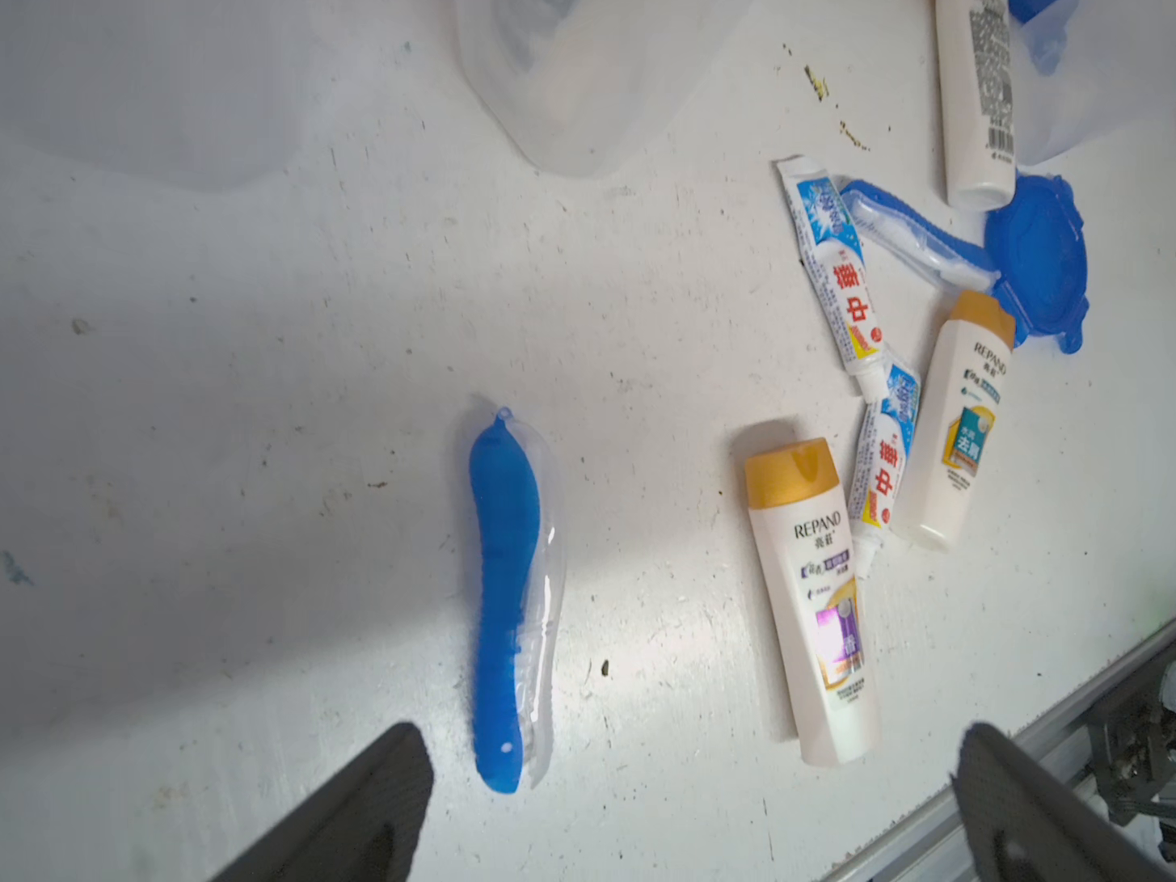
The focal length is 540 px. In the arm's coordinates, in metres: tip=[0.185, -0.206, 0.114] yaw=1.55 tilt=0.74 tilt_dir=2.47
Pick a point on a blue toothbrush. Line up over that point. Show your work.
Blue toothbrush: at (507, 601)
Going straight down, the gripper lands at: (532, 625)
Gap right in the image ~ -0.008 m
Gap up in the image ~ 0.009 m
Image right, in the arm's axes = (cos(yaw), sin(yaw)) = (cos(1.55), sin(1.55)) = (0.021, 1.000)
Image up, in the arm's axes = (-sin(yaw), cos(yaw)) = (-1.000, 0.021)
Move = gap right * image right + gap up * image up = -0.008 * (0.021, 1.000) + 0.009 * (-1.000, 0.021) = (-0.009, -0.008) m
New position = tip + move = (0.185, -0.206) + (-0.009, -0.008) = (0.176, -0.214) m
Distance to move = sqrt((-0.009)**2 + (-0.008)**2) = 0.012 m
Lined up before moving (within 0.02 m)? 0.012 < 0.02, so yes
